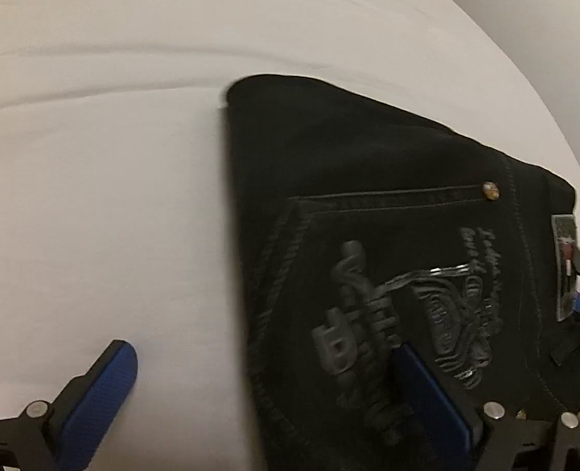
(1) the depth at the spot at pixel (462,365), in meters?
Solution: Close to 0.120 m.
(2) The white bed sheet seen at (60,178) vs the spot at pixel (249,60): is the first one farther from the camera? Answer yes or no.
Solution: No.
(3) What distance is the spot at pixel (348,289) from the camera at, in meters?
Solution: The camera is 0.123 m from the spot at pixel (348,289).
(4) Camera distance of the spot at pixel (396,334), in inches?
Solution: The depth is 4.7 in.
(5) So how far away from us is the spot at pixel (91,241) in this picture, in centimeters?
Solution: It's 12.2 cm away.
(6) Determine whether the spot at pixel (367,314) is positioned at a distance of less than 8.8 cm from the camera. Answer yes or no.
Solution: No.
